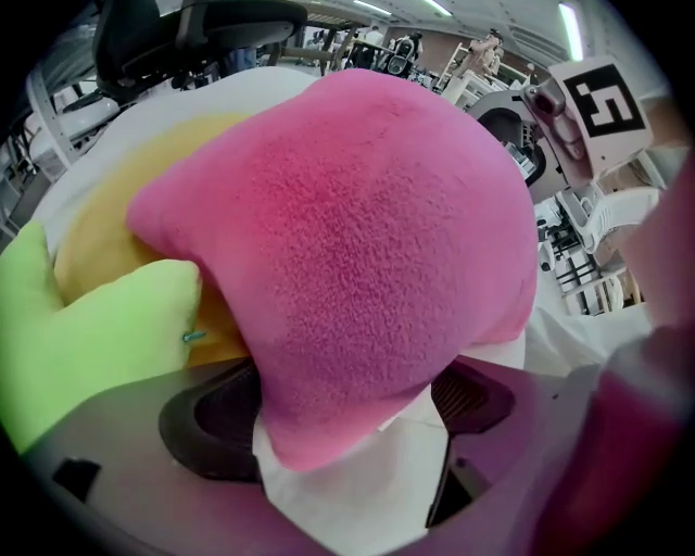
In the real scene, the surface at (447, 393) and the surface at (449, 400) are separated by 0.4 centimetres, point to point.
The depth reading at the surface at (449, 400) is 7.4 centimetres.
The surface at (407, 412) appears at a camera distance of 12.0 centimetres.
